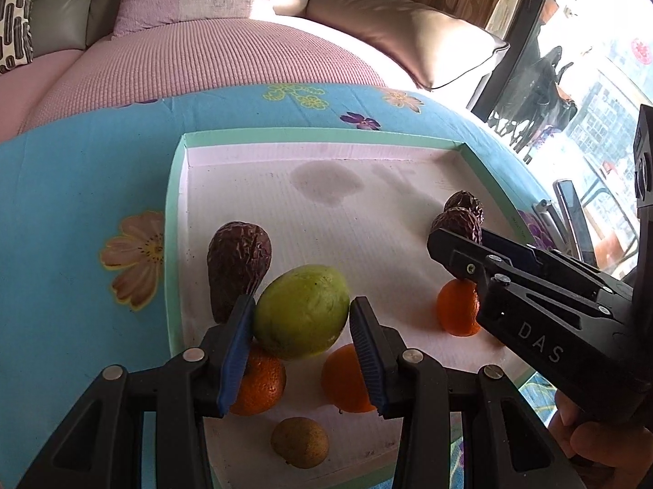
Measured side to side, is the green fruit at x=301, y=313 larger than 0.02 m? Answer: yes
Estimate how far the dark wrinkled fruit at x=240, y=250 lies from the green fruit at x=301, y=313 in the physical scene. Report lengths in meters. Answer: 0.053 m
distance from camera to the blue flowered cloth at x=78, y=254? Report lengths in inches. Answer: 5.8 in
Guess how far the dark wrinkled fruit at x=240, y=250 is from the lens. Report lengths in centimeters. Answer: 13.8 cm
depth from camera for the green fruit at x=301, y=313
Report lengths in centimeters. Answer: 10.0 cm
